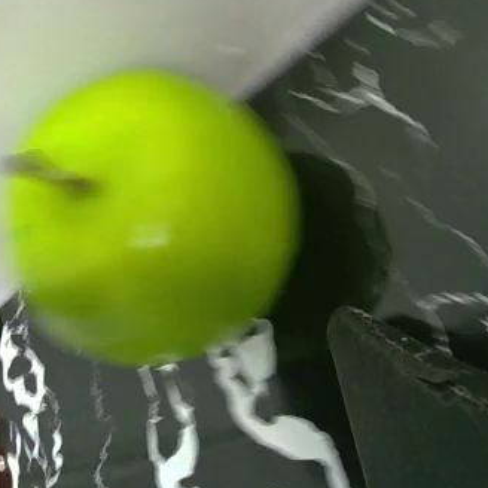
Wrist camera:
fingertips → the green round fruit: 3 centimeters
